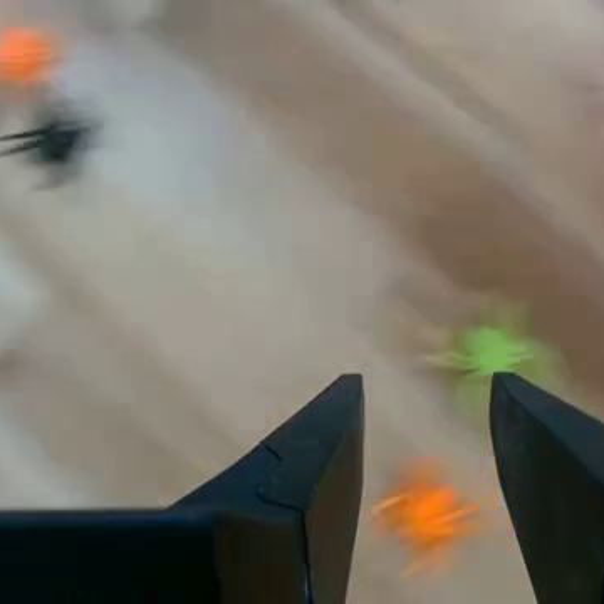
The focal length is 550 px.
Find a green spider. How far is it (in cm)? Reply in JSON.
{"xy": [490, 349], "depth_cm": 16.2}
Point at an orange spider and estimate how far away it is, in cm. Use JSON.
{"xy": [426, 514], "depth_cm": 16.3}
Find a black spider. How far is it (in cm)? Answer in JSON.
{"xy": [54, 143], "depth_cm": 18.2}
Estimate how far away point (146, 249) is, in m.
0.177
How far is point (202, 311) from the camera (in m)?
0.174
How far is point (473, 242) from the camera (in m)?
0.164
